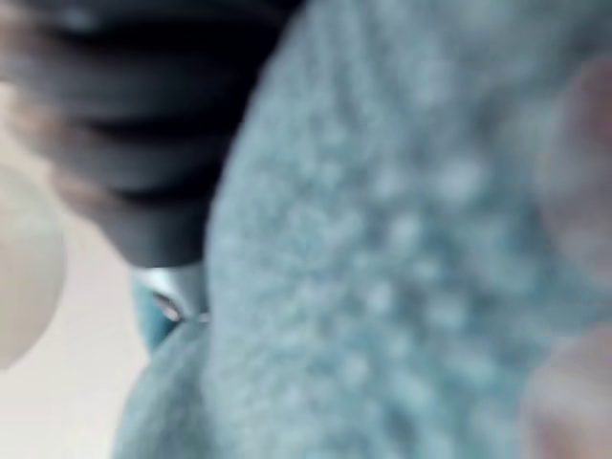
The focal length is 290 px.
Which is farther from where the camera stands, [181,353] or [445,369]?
[181,353]

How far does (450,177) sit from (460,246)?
0.037 ft

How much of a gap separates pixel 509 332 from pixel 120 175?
0.083m

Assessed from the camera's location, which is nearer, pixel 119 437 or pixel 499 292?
pixel 499 292

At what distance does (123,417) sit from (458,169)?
11.9cm

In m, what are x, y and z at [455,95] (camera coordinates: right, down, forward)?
(0.025, -0.023, 0.046)

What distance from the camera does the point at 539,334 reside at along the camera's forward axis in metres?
0.041

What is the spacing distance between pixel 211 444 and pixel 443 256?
6.8 cm

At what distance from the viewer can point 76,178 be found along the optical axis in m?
0.070

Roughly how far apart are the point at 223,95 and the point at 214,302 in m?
0.043

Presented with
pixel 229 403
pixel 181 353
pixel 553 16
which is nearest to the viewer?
pixel 553 16

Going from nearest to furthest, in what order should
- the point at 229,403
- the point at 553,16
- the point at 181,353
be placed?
the point at 553,16 → the point at 229,403 → the point at 181,353

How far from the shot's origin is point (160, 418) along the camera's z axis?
93 mm

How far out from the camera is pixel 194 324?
9.6cm

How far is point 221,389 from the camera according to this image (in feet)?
0.212

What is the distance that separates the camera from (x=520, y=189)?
0.043 m

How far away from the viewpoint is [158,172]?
0.067 metres

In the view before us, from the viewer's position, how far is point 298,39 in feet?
0.113

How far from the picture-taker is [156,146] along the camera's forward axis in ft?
0.201

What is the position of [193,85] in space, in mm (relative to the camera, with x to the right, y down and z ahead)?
(-21, -31, 57)

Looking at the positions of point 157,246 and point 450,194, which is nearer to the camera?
point 450,194

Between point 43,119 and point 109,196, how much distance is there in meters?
0.022

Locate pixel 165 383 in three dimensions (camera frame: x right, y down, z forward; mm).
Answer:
(-40, 43, 87)
